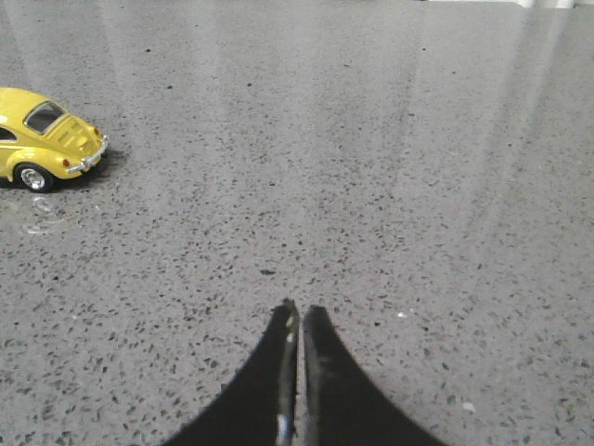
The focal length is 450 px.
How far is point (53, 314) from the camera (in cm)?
17.1
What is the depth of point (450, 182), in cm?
24.8
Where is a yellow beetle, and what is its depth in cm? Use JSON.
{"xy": [48, 144], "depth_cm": 22.7}
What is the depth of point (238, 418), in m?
0.068
